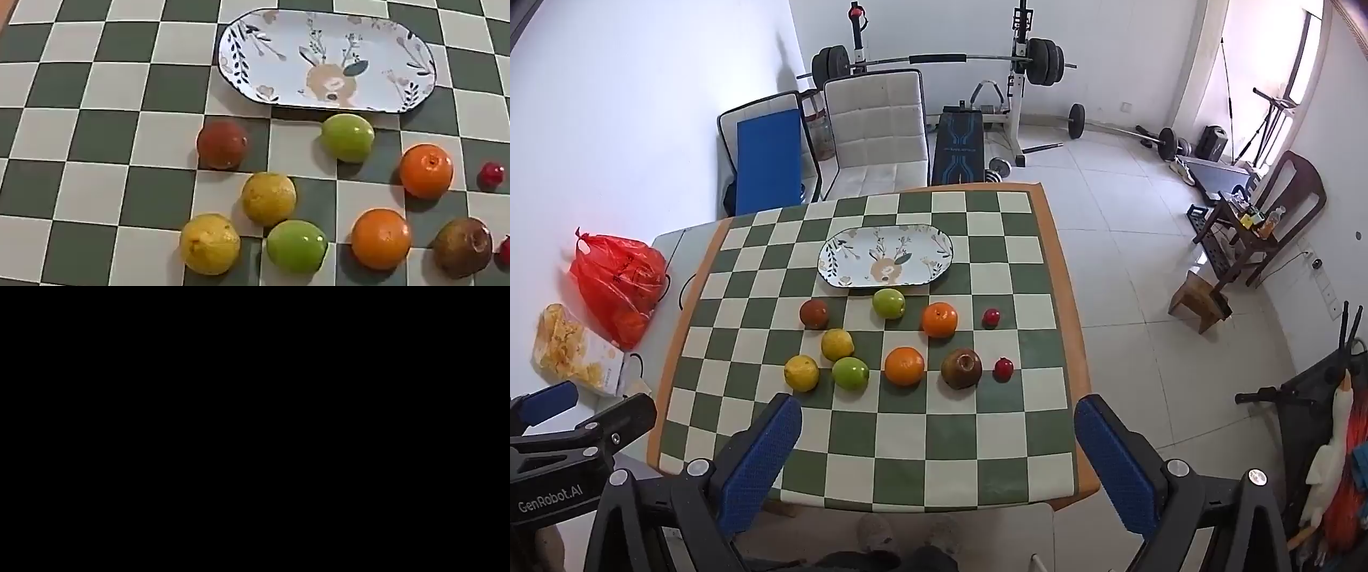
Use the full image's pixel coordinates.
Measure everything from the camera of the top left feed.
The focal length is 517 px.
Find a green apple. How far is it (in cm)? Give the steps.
Pixel: (346, 137)
Edges: (320, 134), (374, 143)
Size in the image = sqrt((374 - 320)^2 + (143 - 134)^2) = 55 px
Real size: about 6.2 cm
Distance from the camera = focal length * real size / size in the image = 517 * 6.2 / 55 = 58.3 cm
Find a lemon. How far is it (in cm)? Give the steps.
Pixel: (269, 197)
Edges: (244, 212), (293, 183)
Size in the image = sqrt((293 - 244)^2 + (212 - 183)^2) = 57 px
Real size: about 6.0 cm
Distance from the camera = focal length * real size / size in the image = 517 * 6.0 / 57 = 54.4 cm
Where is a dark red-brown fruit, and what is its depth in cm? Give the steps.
Pixel: (223, 145)
Edges: (196, 144), (249, 144)
Size in the image = 249 - 196 = 53 px
Real size: about 5.8 cm
Distance from the camera = focal length * real size / size in the image = 517 * 5.8 / 53 = 56.6 cm
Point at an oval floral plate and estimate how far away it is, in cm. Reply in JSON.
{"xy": [328, 63], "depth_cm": 64.4}
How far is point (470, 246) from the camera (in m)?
0.50
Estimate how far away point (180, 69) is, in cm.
65.0
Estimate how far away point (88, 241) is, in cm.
55.8
